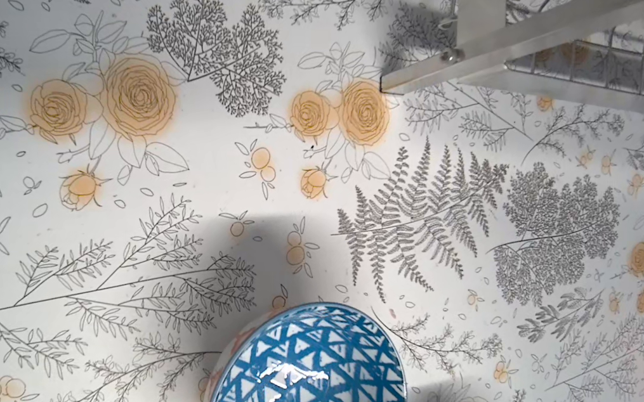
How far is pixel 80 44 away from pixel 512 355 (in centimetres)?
37.8

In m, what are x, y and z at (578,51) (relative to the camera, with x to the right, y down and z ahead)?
(0.199, -0.112, 0.417)

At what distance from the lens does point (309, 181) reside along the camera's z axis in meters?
0.276

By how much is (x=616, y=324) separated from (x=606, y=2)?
0.346m

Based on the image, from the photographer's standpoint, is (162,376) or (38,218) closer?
(38,218)

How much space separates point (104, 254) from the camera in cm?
20.6

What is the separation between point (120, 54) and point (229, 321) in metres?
0.153

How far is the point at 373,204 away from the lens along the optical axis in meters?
0.304

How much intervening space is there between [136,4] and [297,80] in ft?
0.336

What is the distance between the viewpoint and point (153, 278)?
0.221 meters

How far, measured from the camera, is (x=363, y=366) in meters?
0.257

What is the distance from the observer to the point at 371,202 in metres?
0.303

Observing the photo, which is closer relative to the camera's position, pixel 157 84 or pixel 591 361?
pixel 157 84

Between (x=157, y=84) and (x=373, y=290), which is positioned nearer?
(x=157, y=84)

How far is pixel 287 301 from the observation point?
26.9 cm

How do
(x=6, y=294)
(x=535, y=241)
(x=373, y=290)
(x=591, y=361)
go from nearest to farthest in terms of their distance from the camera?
1. (x=6, y=294)
2. (x=373, y=290)
3. (x=535, y=241)
4. (x=591, y=361)

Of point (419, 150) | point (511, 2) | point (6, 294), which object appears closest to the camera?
point (6, 294)

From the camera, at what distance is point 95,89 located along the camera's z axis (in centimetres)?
20.3

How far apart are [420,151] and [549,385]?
23.1 centimetres

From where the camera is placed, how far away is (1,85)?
0.583ft

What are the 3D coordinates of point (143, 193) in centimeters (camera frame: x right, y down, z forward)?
(-9.7, -0.4, 21.7)

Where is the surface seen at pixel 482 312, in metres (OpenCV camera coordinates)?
(0.116, 0.081, 0.364)

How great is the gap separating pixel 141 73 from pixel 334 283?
0.170 meters
